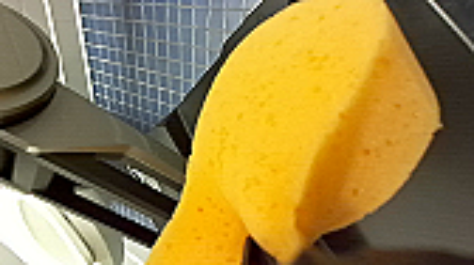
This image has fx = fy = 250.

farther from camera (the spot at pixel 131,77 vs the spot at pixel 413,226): The spot at pixel 131,77.
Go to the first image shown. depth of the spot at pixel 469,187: 0.23 metres.
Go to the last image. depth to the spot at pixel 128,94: 0.98 metres.
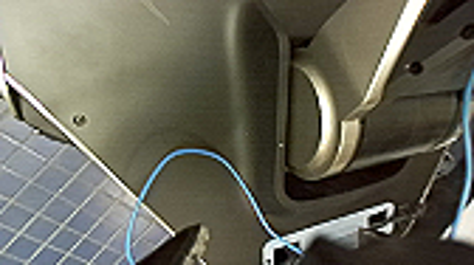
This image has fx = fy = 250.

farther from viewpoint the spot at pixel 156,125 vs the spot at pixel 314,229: The spot at pixel 314,229.
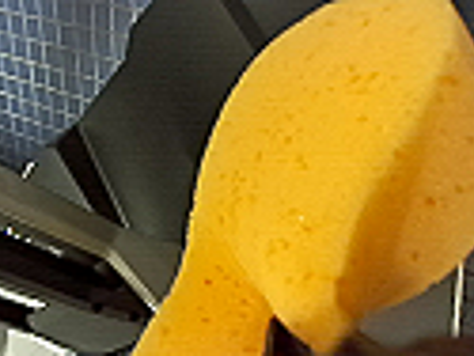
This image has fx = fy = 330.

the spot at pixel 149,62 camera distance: 0.35 metres.
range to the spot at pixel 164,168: 0.39 metres.
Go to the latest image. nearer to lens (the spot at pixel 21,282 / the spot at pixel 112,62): The spot at pixel 21,282.
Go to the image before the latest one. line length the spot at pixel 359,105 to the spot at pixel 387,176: 0.20 metres.
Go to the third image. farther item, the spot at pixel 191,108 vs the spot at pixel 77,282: The spot at pixel 191,108.
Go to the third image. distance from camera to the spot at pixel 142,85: 0.37 metres.
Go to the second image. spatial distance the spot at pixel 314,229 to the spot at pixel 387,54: 0.24 metres.
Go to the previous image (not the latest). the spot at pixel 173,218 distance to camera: 0.26 metres.
